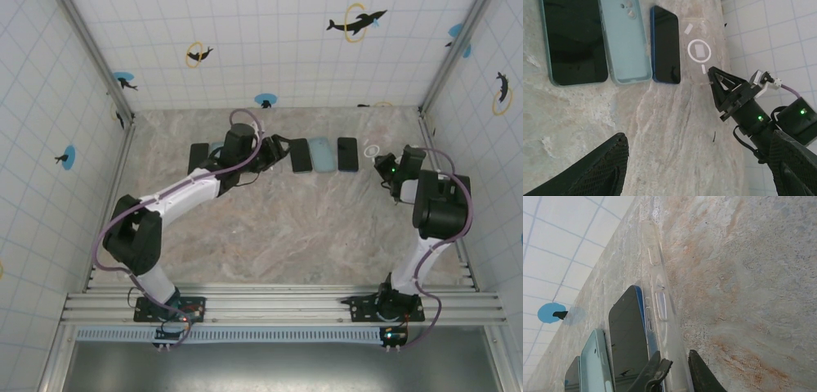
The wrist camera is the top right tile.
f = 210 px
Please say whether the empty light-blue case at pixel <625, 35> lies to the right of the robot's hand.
no
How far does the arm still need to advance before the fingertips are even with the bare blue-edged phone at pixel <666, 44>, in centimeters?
31.1cm or so.
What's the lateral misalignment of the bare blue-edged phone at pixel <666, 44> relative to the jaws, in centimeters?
About 6.1cm left, I think.
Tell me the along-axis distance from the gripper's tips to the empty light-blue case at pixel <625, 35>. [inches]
The empty light-blue case at pixel <625, 35>: 10.2in.
